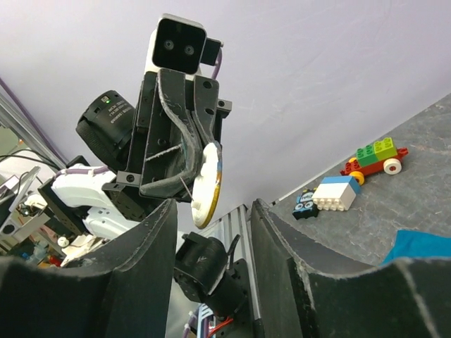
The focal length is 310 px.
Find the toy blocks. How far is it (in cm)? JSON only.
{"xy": [372, 158], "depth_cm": 54.0}
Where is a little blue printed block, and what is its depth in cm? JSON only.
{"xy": [306, 200], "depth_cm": 60.5}
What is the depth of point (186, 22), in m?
0.255
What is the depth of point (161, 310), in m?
0.090
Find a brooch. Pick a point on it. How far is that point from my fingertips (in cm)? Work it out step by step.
Where the fingertips would meet: at (213, 204), depth ~ 15.0 cm
Brooch: at (208, 184), depth ~ 14.3 cm
Ahead = object depth - fingertip depth = 14.3 - 15.0 = -0.7 cm
Right of the fingertips ~ -0.3 cm
Down from the fingertips ~ -1.0 cm
Straight-line distance = sqrt(ahead**2 + right**2 + down**2) = sqrt((-0.7)**2 + (-0.3)**2 + (-1.0)**2) = 1.3 cm
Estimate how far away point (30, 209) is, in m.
0.751
